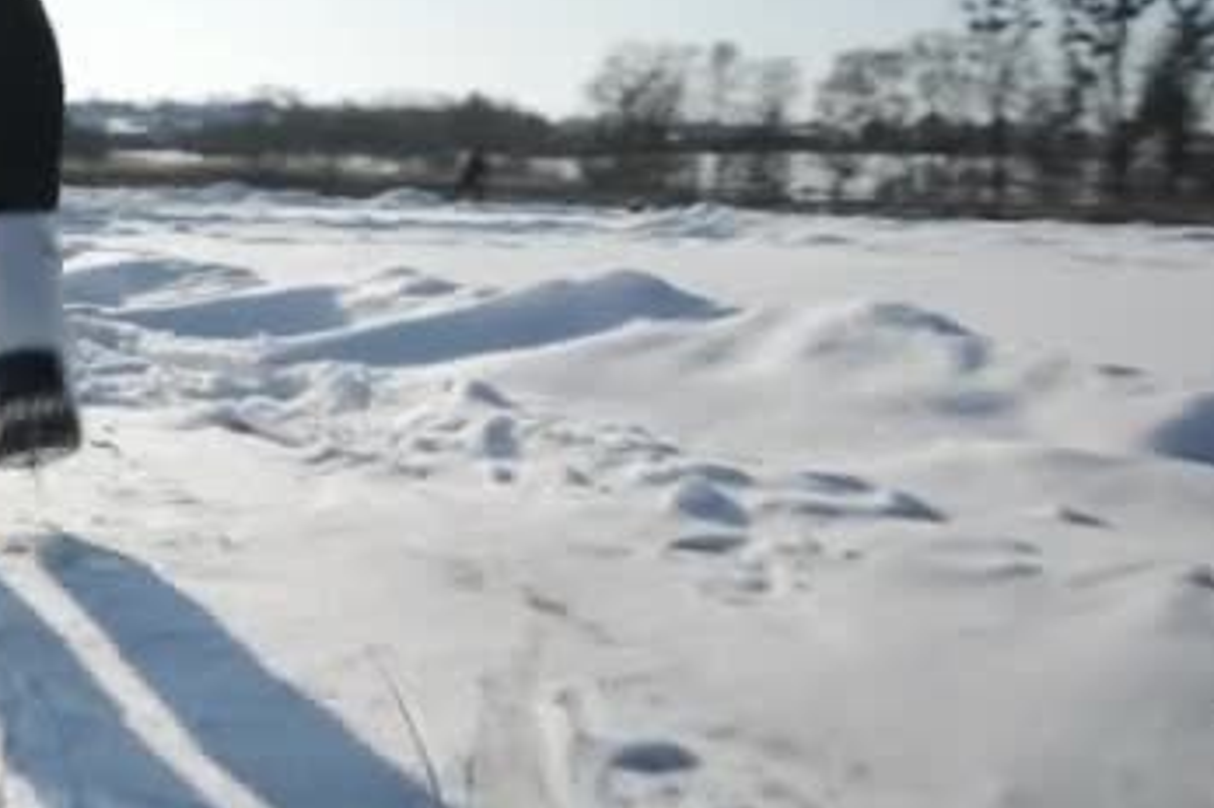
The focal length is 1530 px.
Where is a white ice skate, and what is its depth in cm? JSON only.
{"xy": [22, 341], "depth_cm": 164.0}
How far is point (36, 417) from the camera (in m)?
1.608
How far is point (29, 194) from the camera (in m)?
1.708
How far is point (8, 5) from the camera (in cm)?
173.6
